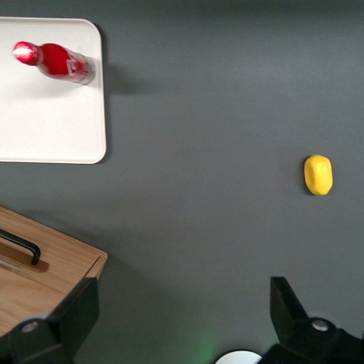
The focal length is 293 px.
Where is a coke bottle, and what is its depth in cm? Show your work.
Pixel: (55, 60)
Endpoints: (45, 74), (58, 45)
Span in the image = √((58 − 45)² + (74 − 45)²) = 32 px
True span ≈ 4.9 cm
Depth = focal length × true span / span in the image = 293 × 4.9 / 32 = 44.9 cm
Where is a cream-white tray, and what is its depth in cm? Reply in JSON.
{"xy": [21, 113], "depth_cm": 57.2}
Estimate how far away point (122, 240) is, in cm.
63.8
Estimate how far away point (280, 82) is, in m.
0.557
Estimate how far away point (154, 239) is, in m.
0.638
